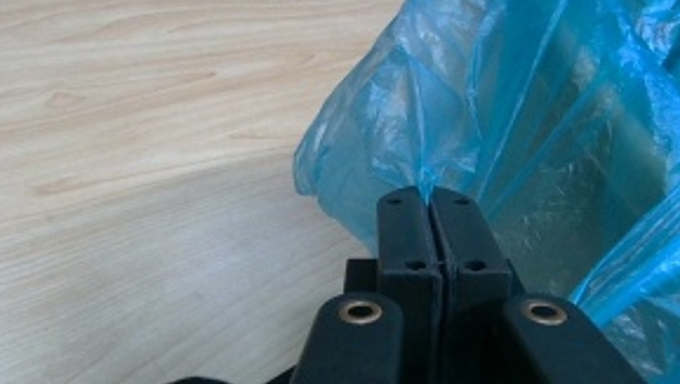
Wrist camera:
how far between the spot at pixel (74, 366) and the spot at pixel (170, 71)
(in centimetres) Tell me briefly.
Straight line: 21cm.
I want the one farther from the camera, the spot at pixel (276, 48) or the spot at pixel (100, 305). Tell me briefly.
The spot at pixel (276, 48), by depth.
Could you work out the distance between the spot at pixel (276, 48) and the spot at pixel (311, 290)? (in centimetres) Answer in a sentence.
It's about 22cm.
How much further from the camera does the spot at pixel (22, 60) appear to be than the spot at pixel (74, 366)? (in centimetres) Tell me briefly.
About 10cm further away.
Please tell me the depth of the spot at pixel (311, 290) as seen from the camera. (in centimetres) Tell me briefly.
28cm.
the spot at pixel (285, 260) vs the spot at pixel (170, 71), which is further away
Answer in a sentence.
That's the spot at pixel (170, 71).
